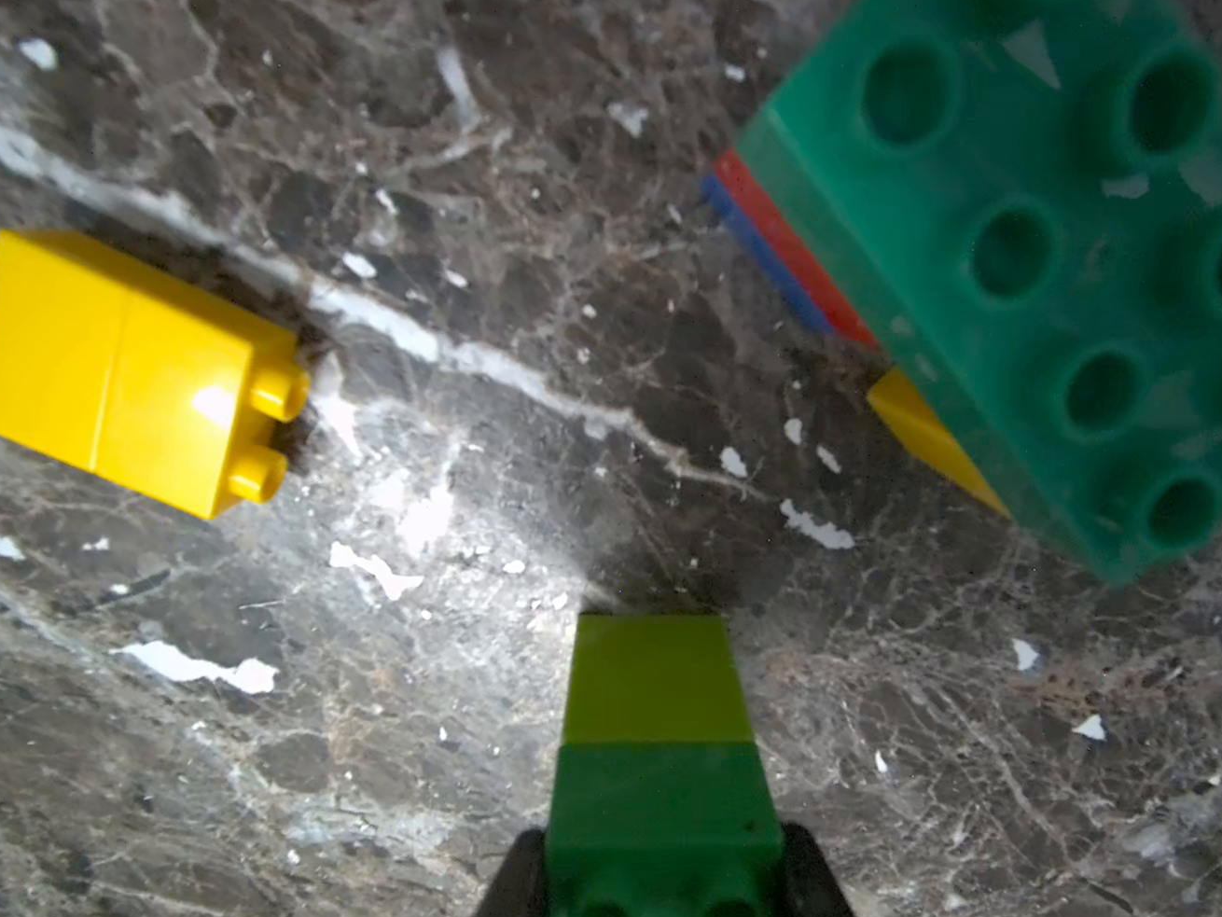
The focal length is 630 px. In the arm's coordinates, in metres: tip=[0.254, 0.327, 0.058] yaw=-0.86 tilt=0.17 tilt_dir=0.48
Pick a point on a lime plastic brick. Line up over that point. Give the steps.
Lime plastic brick: pixel (653, 684)
Where the gripper would land: (655, 856)
Error right in the picture ≈ 0.000 m
Error up in the picture ≈ 0.013 m
Picture right, in the arm's axes = (cos(yaw), sin(yaw)) = (cos(-0.86), sin(-0.86)) = (0.652, -0.758)
Picture up, in the arm's axes = (-sin(yaw), cos(yaw)) = (0.758, 0.652)
Move = error right · picture right + error up · picture up = 0.000 · (0.652, -0.758) + 0.013 · (0.758, 0.652) = (0.010, 0.008) m
New position = tip + move = (0.254, 0.327) + (0.010, 0.008) = (0.264, 0.335) m
Distance to move = √(0.010² + 0.008²) = 0.013 m
Lined up to begin with (within 0.02 m)? 0.013 < 0.02, so yes
